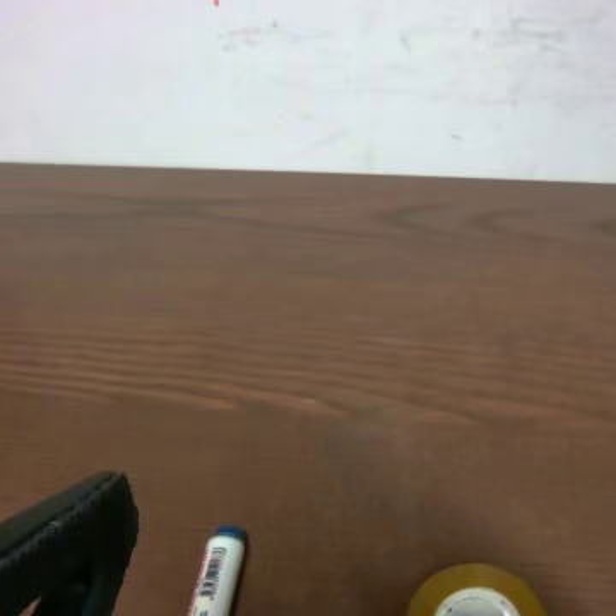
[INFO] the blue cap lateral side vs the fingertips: left
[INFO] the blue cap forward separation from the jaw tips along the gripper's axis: 102mm
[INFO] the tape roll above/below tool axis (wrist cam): 119mm down
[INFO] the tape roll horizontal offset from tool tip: 35mm right
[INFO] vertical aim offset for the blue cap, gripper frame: 119mm down
